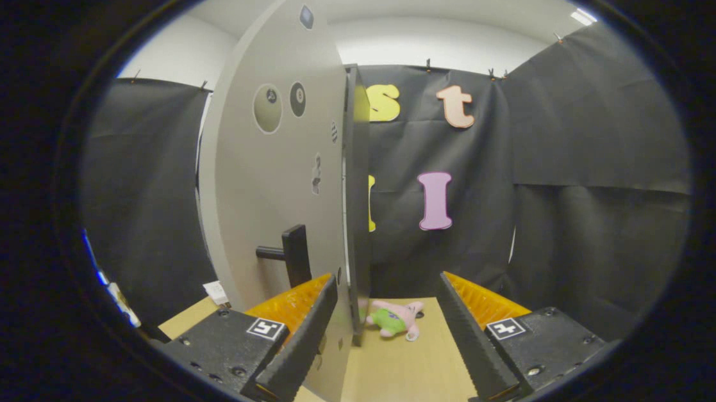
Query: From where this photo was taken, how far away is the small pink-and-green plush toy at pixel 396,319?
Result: The estimated depth of the small pink-and-green plush toy at pixel 396,319 from the camera is 624 mm.
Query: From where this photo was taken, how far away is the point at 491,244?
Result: The estimated depth of the point at 491,244 from the camera is 928 mm.
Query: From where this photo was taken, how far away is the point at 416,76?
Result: The estimated depth of the point at 416,76 from the camera is 925 mm.
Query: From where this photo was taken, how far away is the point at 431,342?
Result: The estimated depth of the point at 431,342 from the camera is 542 mm.
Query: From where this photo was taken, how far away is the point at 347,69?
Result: The estimated depth of the point at 347,69 from the camera is 425 mm.
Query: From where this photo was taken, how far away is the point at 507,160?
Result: The estimated depth of the point at 507,160 from the camera is 869 mm.
